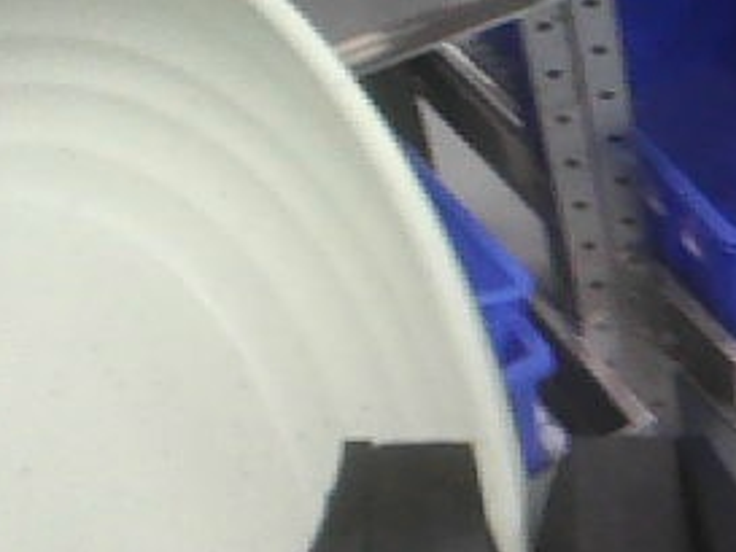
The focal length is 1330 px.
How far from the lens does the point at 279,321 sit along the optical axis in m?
0.170

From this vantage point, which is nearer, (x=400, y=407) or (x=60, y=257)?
(x=400, y=407)

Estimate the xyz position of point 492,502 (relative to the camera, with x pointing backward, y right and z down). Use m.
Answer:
(-0.107, 0.010, 0.018)

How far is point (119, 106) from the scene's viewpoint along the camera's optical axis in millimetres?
181

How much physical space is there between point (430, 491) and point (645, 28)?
1639 mm

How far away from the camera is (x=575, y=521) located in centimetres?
10.0

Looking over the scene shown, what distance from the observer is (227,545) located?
179 mm

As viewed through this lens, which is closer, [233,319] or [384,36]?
[233,319]

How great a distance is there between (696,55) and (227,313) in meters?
1.639

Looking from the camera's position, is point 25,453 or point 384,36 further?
point 384,36

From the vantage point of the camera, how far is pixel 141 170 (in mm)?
183

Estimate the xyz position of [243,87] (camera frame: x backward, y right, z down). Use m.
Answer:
(-0.162, -0.015, -0.023)

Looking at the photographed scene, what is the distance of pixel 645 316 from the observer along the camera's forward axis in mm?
1402

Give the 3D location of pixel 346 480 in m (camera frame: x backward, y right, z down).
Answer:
(-0.111, -0.002, 0.016)

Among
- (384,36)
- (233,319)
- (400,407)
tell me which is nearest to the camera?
(400,407)

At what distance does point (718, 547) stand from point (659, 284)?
1318 millimetres

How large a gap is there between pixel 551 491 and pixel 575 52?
1057mm

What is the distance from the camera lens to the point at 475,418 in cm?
12.7

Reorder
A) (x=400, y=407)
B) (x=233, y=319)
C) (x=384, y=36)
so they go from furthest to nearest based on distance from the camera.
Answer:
(x=384, y=36) > (x=233, y=319) > (x=400, y=407)

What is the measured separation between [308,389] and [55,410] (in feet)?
0.141

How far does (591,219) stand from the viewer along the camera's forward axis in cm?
129.8

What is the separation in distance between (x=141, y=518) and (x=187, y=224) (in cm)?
3.9

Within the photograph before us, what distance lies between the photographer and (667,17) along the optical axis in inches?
66.19
